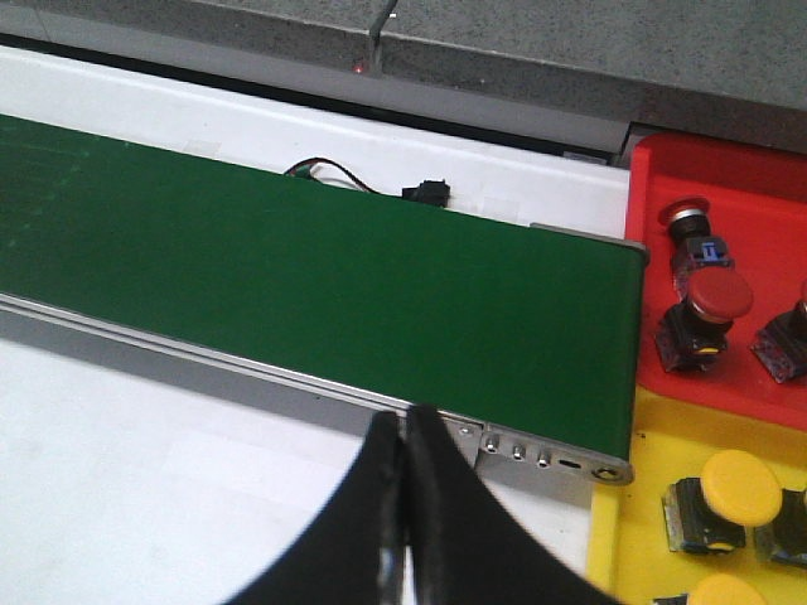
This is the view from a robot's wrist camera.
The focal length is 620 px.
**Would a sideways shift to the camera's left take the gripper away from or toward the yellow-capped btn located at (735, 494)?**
away from

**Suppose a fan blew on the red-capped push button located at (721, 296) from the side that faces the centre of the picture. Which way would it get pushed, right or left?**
right

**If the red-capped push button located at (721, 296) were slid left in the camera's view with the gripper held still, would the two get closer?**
yes

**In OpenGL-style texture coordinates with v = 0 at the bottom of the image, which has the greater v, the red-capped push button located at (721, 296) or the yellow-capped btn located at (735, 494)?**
the red-capped push button

